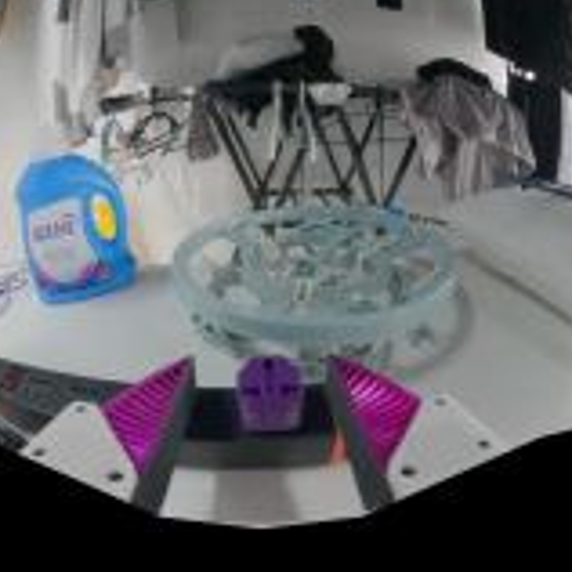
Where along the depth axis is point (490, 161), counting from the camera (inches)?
34.1 in.
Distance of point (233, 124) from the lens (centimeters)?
120.2 cm.
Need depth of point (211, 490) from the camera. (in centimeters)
17.1 cm.
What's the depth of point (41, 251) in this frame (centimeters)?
30.3 cm.
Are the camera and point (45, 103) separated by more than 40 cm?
Yes.
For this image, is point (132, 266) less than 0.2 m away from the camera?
No.
